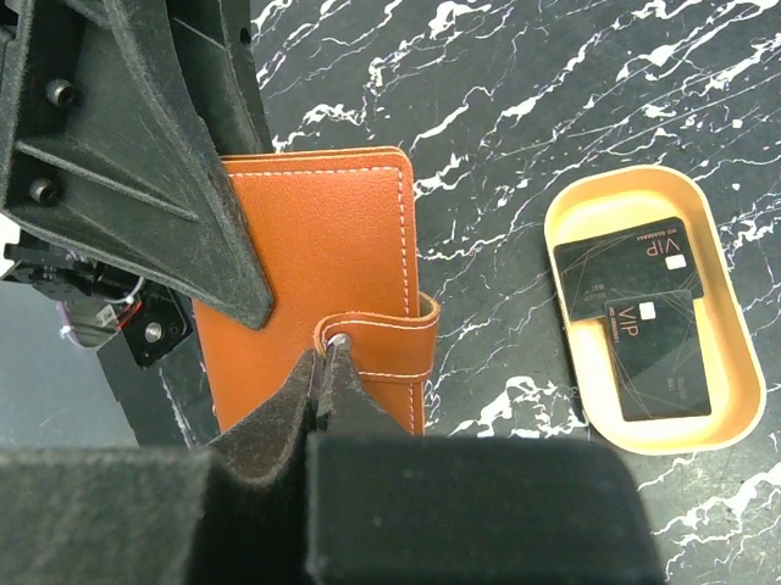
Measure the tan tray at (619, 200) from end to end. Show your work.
True size ≈ 19.3 cm
Opposite edges: (617, 171), (687, 451)
Size in the image = √((687 - 617)² + (451 - 171)²) = 289 px
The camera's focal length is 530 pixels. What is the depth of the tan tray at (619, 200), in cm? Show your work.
Depth = focal length × true size / size in the image = 530 × 19.3 / 289 = 35.4 cm
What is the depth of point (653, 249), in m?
0.363
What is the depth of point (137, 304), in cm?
54.9
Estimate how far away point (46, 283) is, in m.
0.442
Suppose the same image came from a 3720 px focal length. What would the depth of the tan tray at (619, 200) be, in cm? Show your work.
Depth = focal length × true size / size in the image = 3720 × 19.3 / 289 = 248.4 cm
